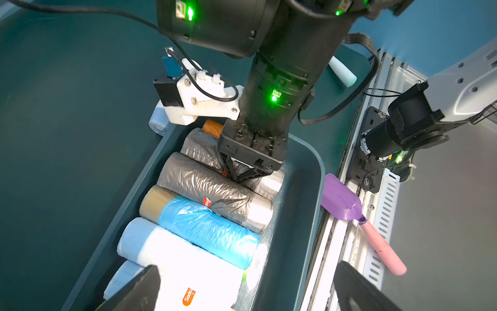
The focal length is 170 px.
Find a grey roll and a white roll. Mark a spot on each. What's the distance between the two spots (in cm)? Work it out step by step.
Grey roll: at (185, 176), depth: about 21.9 cm
White roll: at (192, 271), depth: about 20.1 cm
Offset across the image: about 10.2 cm
Depth offset = 21.9 - 20.1 = 1.8 cm
Distance = sqrt(offset across the image^2 + depth offset^2) = sqrt(10.2^2 + 1.8^2) = 10.4 cm
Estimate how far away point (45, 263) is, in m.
0.24
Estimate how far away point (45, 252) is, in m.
0.25
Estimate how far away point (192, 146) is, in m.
0.24
